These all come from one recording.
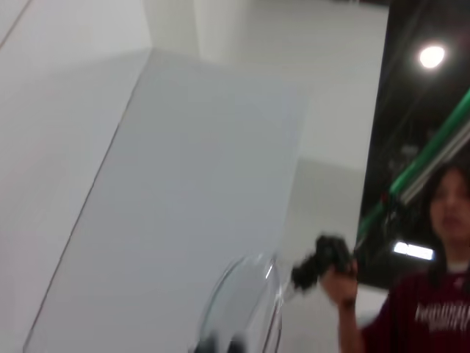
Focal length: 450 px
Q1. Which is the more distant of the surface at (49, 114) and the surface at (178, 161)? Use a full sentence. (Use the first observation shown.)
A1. Measured from the camera, the farther of the surface at (49, 114) and the surface at (178, 161) is the surface at (178, 161).

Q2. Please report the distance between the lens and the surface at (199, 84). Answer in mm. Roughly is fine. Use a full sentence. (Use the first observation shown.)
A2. From where the picture was taken, the surface at (199, 84) is about 1050 millimetres away.

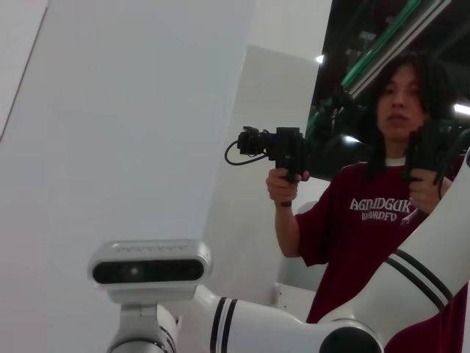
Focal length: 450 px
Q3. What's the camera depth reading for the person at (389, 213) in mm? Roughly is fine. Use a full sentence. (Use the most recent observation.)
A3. Looking through the camera, the person at (389, 213) is about 1024 millimetres away.

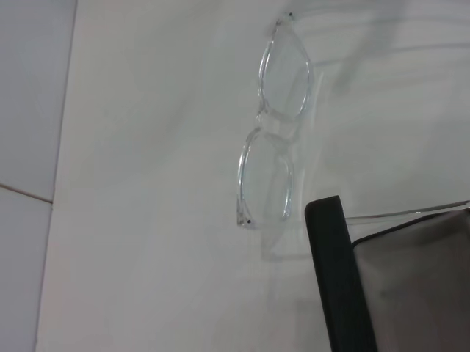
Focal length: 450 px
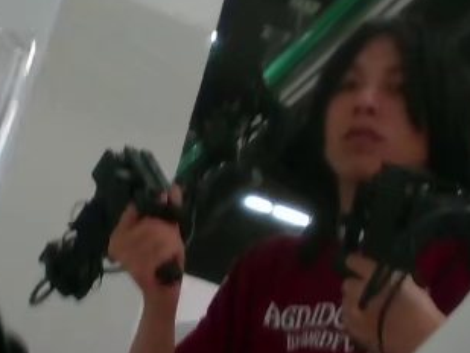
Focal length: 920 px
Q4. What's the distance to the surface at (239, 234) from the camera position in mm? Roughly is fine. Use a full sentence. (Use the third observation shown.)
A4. The picture puts the surface at (239, 234) at a depth of 310 millimetres.

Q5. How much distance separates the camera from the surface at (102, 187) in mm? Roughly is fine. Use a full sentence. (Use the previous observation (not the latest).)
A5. Along the camera's viewing axis, the surface at (102, 187) is 429 millimetres out.

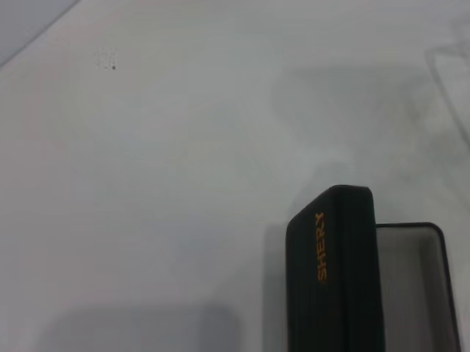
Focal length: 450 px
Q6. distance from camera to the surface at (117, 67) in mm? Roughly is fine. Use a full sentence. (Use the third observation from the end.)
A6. The z-distance from the camera to the surface at (117, 67) is 501 millimetres.

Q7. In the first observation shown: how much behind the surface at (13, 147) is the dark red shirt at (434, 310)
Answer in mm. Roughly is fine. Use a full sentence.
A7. The extra depth of the dark red shirt at (434, 310) over the surface at (13, 147) is 405 millimetres.

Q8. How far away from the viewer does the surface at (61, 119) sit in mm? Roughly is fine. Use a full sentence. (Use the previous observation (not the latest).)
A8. The camera sees the surface at (61, 119) at a depth of 2028 millimetres.

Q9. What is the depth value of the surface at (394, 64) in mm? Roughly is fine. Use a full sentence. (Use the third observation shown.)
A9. In camera coordinates, the surface at (394, 64) has a depth of 291 millimetres.

